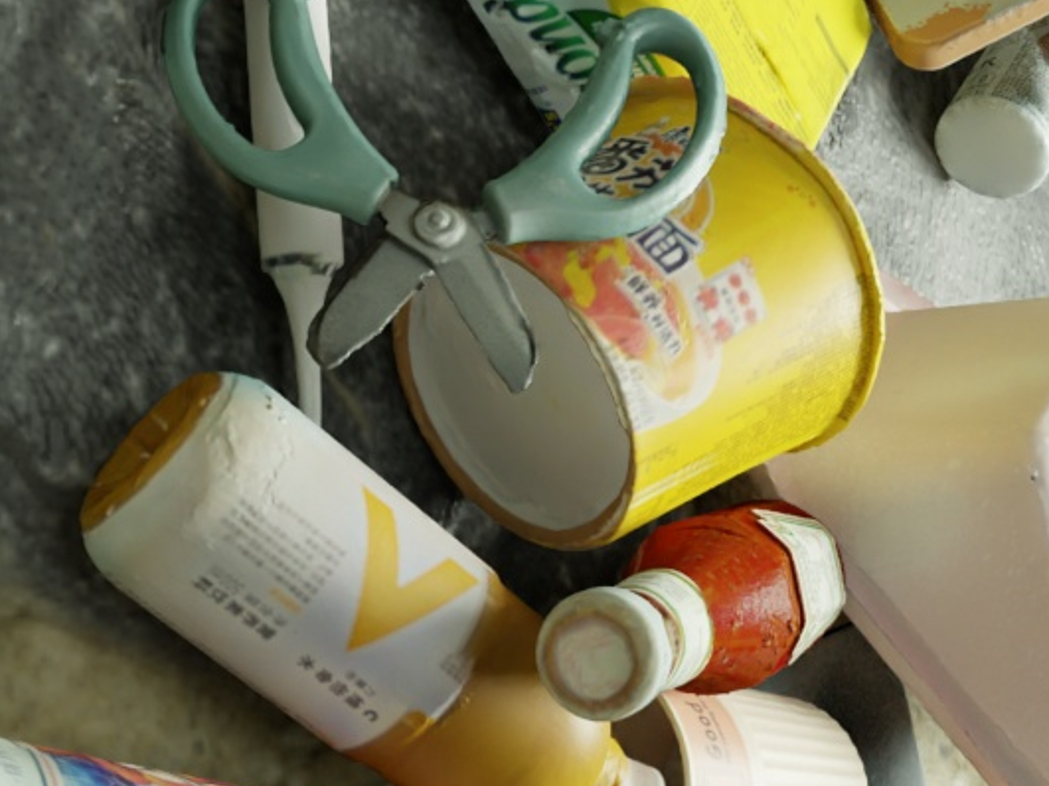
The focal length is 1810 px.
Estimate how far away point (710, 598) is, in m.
0.532
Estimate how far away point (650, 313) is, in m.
0.542
